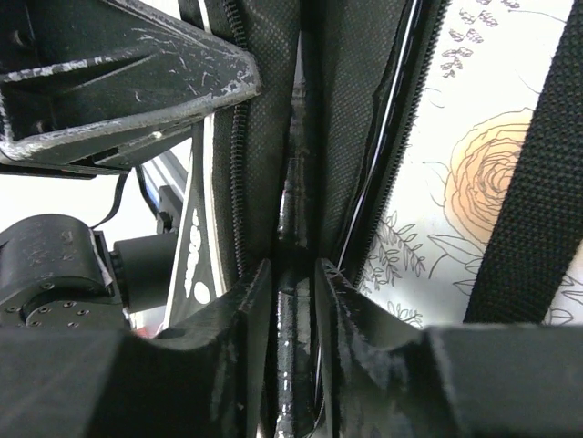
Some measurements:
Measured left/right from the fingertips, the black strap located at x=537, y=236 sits 6.6 centimetres to the right.
